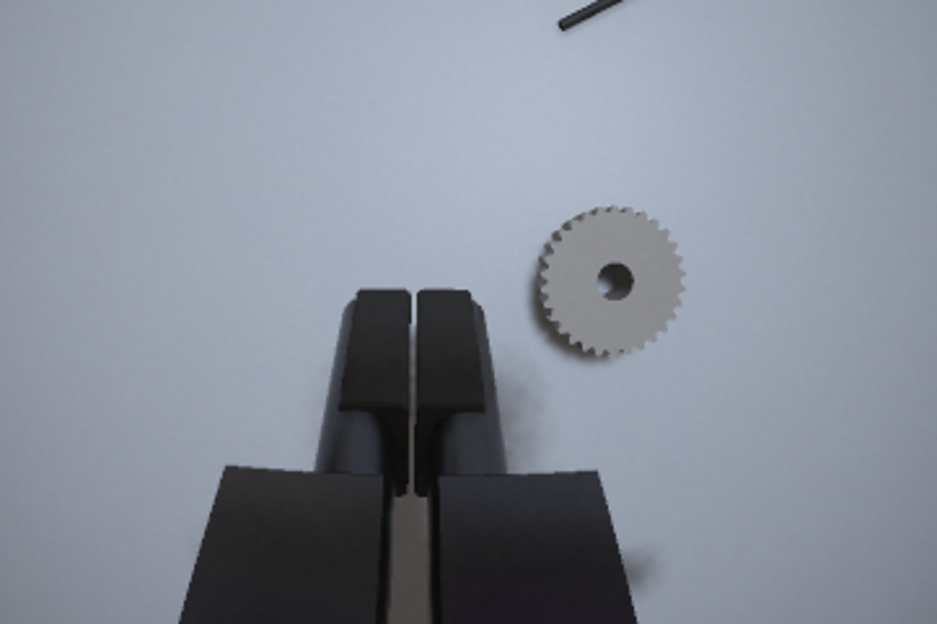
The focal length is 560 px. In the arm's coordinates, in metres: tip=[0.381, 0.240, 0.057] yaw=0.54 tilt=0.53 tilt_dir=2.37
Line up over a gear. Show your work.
Gear: at (581, 267)
Spot straight below the gripper: (437, 312)
Error right in the picture: about 0.038 m
Error up in the picture: about 0.013 m
Picture right, in the arm's axes = (cos(yaw), sin(yaw)) = (cos(0.54), sin(0.54)) = (0.858, 0.514)
Picture up, in the arm's axes = (-sin(yaw), cos(yaw)) = (-0.514, 0.858)
Move = error right * picture right + error up * picture up = 0.038 * (0.858, 0.514) + 0.013 * (-0.514, 0.858) = (0.026, 0.031) m
New position = tip + move = (0.381, 0.240) + (0.026, 0.031) = (0.407, 0.271) m
Length of the move = sqrt(0.026^2 + 0.031^2) = 0.040 m
Already lined up (within 0.02 m)? 0.040 >= 0.02, so no
